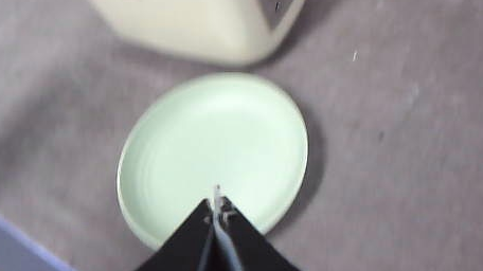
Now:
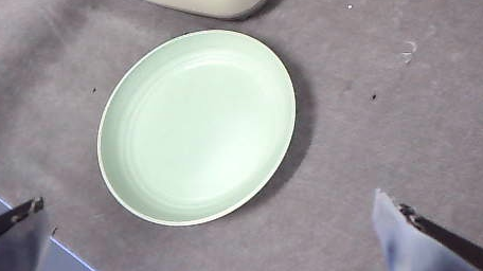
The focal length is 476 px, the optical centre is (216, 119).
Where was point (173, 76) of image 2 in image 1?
[189, 118]
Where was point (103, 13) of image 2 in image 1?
[121, 60]
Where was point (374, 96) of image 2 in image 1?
[381, 136]
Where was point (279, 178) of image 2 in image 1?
[293, 210]
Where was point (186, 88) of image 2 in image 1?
[202, 129]
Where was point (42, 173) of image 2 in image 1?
[60, 210]
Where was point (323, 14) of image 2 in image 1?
[330, 62]
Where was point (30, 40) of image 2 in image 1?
[51, 86]
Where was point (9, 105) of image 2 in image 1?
[28, 146]
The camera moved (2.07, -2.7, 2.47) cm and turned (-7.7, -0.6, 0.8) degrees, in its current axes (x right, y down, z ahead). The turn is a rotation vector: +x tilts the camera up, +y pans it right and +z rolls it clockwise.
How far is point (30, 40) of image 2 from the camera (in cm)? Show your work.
Same point in image 1: (51, 86)
Lens distortion: small
Corrected for the turn = (51, 86) rotated by (7.7, 0.6, -0.8) degrees = (53, 23)
Parallax in x = 53 − 30 = 23 px
Pixels from centre = 53 − 216 = -163 px
Depth = (focal length × move right − pixels from centre × move ahead) / parallax = (476 × 2.07 − (-163) × 2.47) / 23 = (985.32 − (-402.61)) / 23 = 1387.93 / 23 = 60.3 cm
